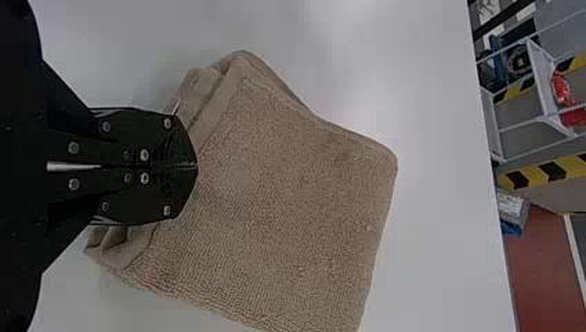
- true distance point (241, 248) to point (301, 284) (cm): 5.2
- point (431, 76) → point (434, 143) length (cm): 11.6
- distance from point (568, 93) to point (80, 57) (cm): 219.8
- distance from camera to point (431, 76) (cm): 45.3
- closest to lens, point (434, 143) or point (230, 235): point (230, 235)
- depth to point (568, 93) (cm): 163.7
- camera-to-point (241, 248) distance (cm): 21.2
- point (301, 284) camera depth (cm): 22.0
